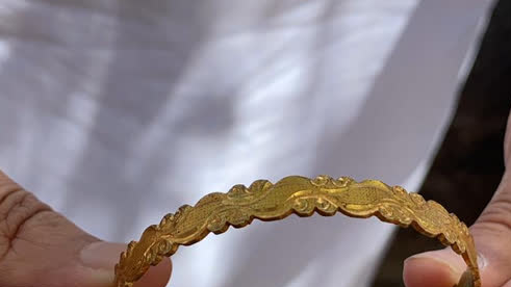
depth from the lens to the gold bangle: 0.210 m
